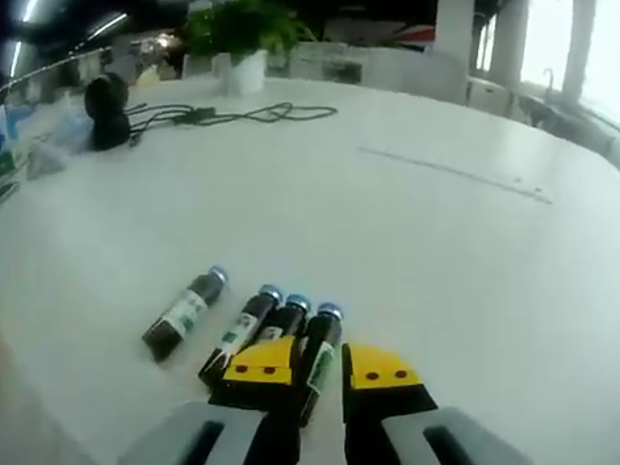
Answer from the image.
(1) Give me the depth of the spot at pixel (460, 156). Use cm.
Solution: Roughly 37.1cm.
(2) Give me the depth of the spot at pixel (355, 403). Use cm.
Solution: Roughly 6.9cm.
(3) Give me the depth of the spot at pixel (470, 200). Use cm.
Solution: Roughly 27.0cm.
(4) Give me the depth of the spot at pixel (167, 89). Use cm.
Solution: Roughly 92.7cm.
